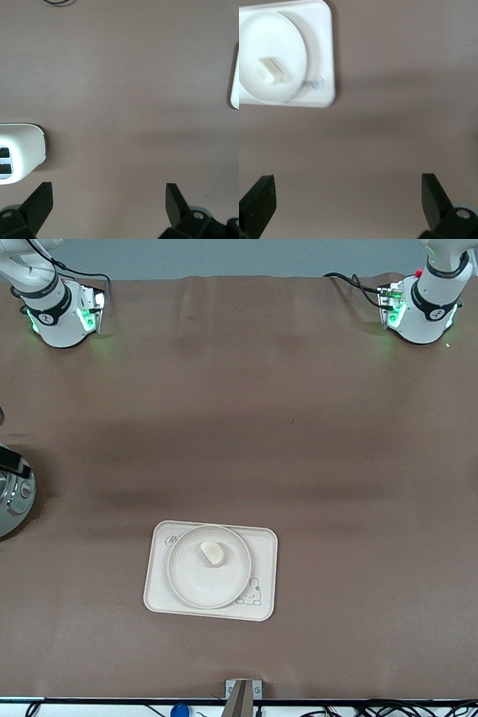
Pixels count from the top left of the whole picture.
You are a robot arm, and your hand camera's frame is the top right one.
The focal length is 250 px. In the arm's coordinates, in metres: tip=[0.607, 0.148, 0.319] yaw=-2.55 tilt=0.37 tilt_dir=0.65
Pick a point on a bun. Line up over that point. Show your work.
Bun: at (270, 69)
Going straight down, the gripper lands at: (420, 97)
Offset right in the image ~ -0.317 m
Offset up in the image ~ 0.049 m
Image right, in the arm's axes = (cos(yaw), sin(yaw)) = (cos(-2.55), sin(-2.55)) = (-0.830, -0.558)
Image up, in the arm's axes = (-sin(yaw), cos(yaw)) = (0.558, -0.830)
Move = offset right * image right + offset up * image up = -0.317 * (-0.830, -0.558) + 0.049 * (0.558, -0.830) = (0.290, 0.136) m
New position = tip + move = (0.607, 0.148) + (0.290, 0.136) = (0.897, 0.284) m
Distance to move = sqrt(0.290**2 + 0.136**2) = 0.320 m
Lined up before the move (within 0.02 m)? 0.320 >= 0.02, so no
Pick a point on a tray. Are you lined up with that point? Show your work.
Tray: at (322, 49)
Going straight down, the gripper lands at: (420, 97)
Offset right in the image ~ -0.202 m
Offset up in the image ~ 0.092 m
Image right, in the arm's axes = (cos(yaw), sin(yaw)) = (cos(-2.55), sin(-2.55)) = (-0.830, -0.558)
Image up, in the arm's axes = (-sin(yaw), cos(yaw)) = (0.558, -0.830)
Move = offset right * image right + offset up * image up = -0.202 * (-0.830, -0.558) + 0.092 * (0.558, -0.830) = (0.219, 0.036) m
New position = tip + move = (0.607, 0.148) + (0.219, 0.036) = (0.826, 0.184) m
Distance to move = sqrt(0.219**2 + 0.036**2) = 0.222 m
Lined up (within 0.02 m)? 0.222 >= 0.02, so no
